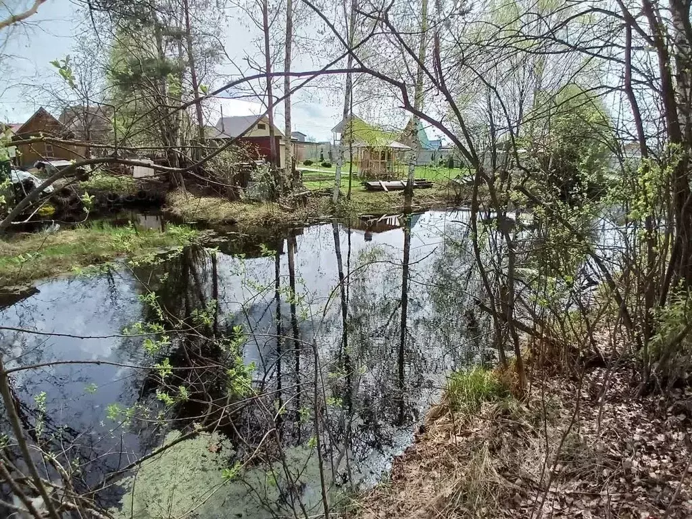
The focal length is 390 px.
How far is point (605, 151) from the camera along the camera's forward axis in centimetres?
365

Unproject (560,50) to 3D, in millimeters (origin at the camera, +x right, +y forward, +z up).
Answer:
(1754, 3219, 1709)

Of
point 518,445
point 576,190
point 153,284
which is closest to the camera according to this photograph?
point 518,445

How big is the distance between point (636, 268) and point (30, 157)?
23849 millimetres

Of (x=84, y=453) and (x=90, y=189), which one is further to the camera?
(x=90, y=189)

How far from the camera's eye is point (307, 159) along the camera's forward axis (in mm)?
35312

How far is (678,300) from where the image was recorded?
2715 mm

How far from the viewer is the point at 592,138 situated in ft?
10.2

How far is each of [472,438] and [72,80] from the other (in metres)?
3.40

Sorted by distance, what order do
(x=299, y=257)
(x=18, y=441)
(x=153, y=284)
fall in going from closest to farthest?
(x=18, y=441)
(x=153, y=284)
(x=299, y=257)

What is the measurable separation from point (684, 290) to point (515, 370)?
1.46 meters

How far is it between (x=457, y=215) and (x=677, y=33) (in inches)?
430

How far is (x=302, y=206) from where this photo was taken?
13.8 metres

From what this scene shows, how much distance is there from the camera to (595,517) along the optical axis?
213cm

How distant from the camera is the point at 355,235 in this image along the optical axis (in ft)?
38.2

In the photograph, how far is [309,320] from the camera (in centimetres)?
598

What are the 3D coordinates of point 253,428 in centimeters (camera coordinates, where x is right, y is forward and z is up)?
(-86, 366, -157)

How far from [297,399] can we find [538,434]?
224cm

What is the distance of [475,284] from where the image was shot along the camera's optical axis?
632 cm

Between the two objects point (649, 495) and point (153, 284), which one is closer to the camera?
point (649, 495)

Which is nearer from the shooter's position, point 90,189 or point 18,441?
point 18,441

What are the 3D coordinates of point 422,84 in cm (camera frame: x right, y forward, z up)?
(70, 358, 160)

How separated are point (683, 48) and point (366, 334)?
4211 millimetres
